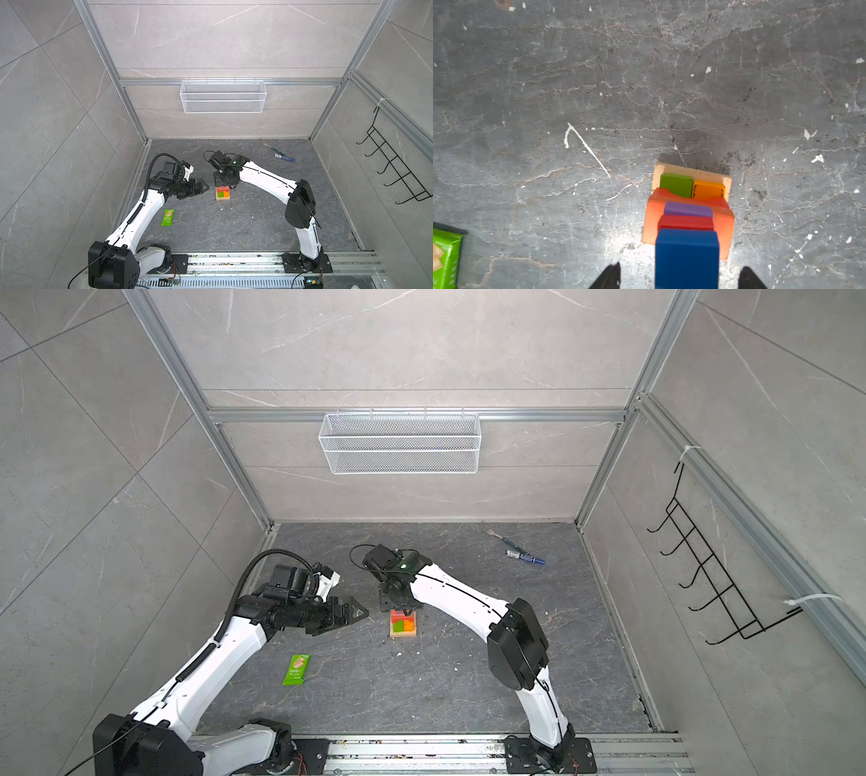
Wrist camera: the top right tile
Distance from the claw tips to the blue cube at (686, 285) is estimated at 0.2 in.
